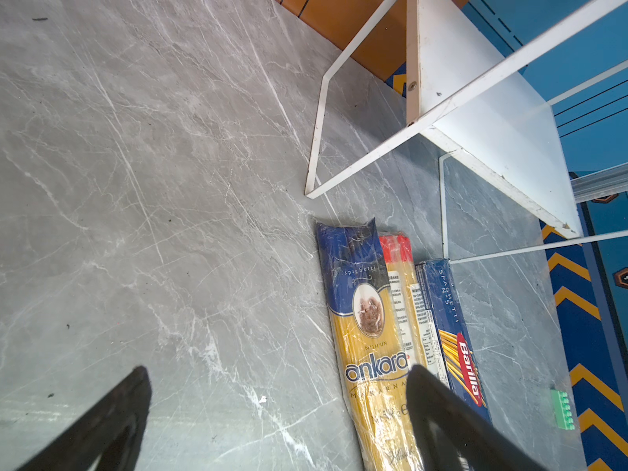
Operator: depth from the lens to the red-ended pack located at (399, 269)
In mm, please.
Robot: 366 millimeters
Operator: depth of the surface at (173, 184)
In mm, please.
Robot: 251 millimeters
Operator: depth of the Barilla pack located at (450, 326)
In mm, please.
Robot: 386 millimeters
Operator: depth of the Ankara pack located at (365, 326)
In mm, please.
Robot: 308 millimeters
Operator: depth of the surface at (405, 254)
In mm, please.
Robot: 380 millimeters
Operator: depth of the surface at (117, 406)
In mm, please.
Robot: 67 millimeters
